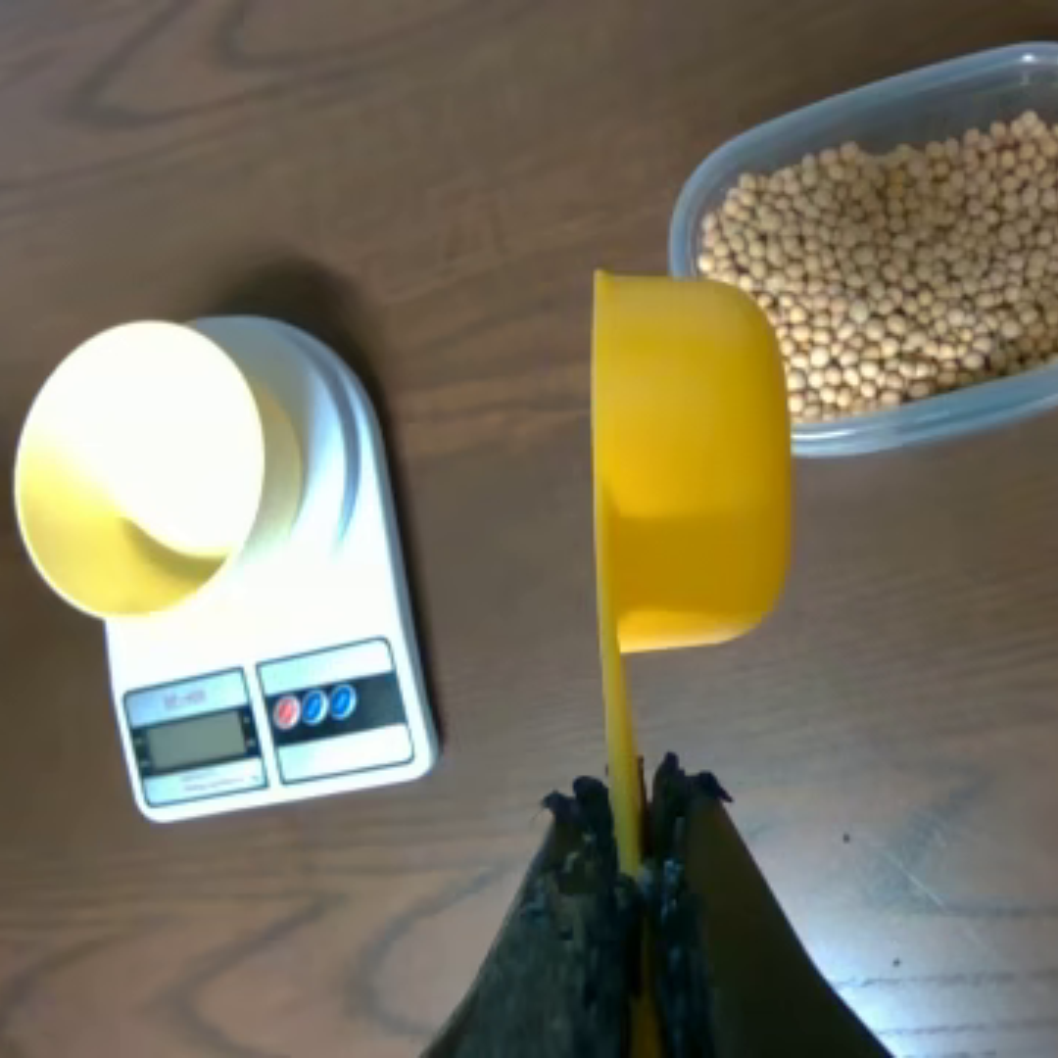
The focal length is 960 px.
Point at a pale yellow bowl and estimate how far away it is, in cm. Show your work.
Location: (160, 442)
Edges: (73, 350), (219, 581)
Size in the image = √((219 − 73)² + (581 − 350)²) = 273 px
Actual size ≈ 11.0 cm
Depth = focal length × actual size / size in the image = 960 × 11.0 / 273 = 38.7 cm
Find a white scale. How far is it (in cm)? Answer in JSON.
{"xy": [271, 700], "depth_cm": 42.2}
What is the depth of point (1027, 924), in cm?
35.0
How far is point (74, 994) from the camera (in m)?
0.459
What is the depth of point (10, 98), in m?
0.525
